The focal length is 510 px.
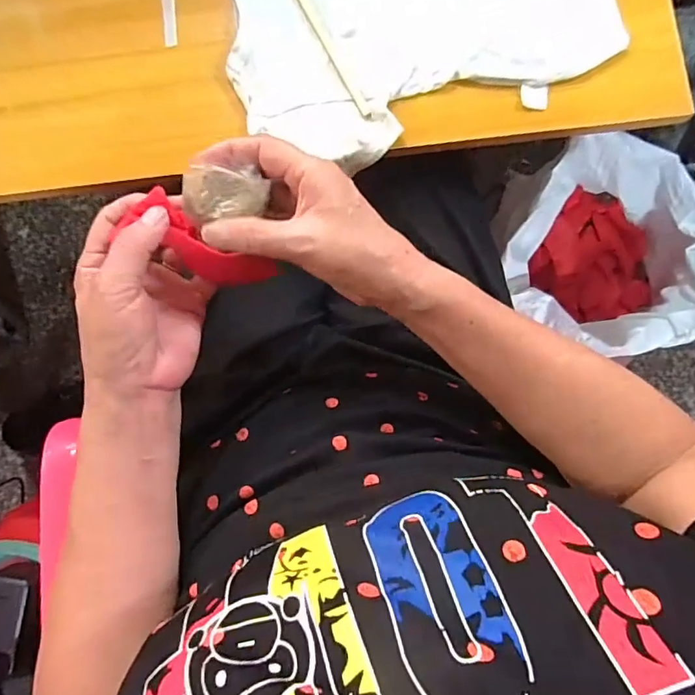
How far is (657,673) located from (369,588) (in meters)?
0.105

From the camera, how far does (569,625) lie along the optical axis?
0.623 ft

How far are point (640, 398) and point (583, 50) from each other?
0.922ft

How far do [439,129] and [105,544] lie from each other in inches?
14.84

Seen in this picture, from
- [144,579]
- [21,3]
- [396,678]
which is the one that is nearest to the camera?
[396,678]

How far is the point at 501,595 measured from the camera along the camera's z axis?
20.4 cm

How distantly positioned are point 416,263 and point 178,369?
16.5cm

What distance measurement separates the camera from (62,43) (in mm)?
487

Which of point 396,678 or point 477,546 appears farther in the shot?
point 477,546

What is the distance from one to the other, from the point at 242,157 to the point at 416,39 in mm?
210

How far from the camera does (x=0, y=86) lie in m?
0.448

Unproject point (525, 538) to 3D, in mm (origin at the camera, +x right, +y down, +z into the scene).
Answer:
(77, 83, 221)

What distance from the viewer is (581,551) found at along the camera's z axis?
0.692 ft

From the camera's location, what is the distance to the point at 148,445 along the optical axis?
1.042 feet

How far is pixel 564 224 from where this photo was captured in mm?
772

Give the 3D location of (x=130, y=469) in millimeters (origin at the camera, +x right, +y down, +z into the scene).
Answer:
(-129, 73, 309)

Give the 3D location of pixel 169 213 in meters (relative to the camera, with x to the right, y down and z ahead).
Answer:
(-0.107, -0.082, 0.309)

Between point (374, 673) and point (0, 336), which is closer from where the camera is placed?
point (374, 673)

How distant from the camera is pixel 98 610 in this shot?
0.991ft

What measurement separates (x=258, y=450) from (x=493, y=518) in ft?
0.581

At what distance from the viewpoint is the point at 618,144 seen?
2.172 ft

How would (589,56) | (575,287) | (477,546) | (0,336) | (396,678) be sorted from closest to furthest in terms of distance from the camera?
(396,678) → (477,546) → (589,56) → (575,287) → (0,336)

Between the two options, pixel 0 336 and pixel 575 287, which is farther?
pixel 0 336
